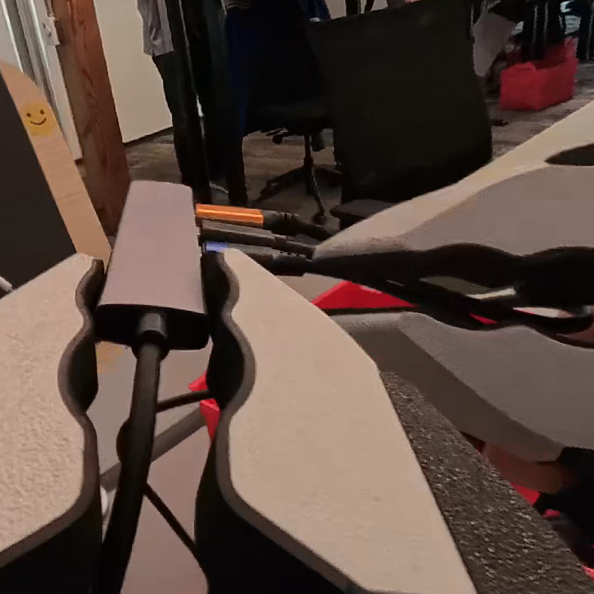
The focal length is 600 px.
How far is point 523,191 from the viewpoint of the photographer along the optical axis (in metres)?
0.152

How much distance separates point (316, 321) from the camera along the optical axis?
108 mm

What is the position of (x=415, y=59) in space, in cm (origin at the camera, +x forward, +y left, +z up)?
(157.0, -25.9, 57.9)

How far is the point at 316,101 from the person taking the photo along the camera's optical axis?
305.9 cm

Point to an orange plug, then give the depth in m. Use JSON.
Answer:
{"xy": [229, 215], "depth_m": 0.174}

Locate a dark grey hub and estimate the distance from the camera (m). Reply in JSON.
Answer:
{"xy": [151, 244], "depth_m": 0.131}

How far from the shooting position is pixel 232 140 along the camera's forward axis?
8.901 feet

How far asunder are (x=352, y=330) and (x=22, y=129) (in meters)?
0.343

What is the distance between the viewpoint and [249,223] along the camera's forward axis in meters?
0.178

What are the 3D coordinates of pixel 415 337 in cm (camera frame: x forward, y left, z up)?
(14.0, -2.3, -0.9)

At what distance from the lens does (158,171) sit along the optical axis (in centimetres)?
444.5

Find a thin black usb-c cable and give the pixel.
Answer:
(281, 261)

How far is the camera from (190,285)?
12.0 cm

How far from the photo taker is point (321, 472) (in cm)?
7.9
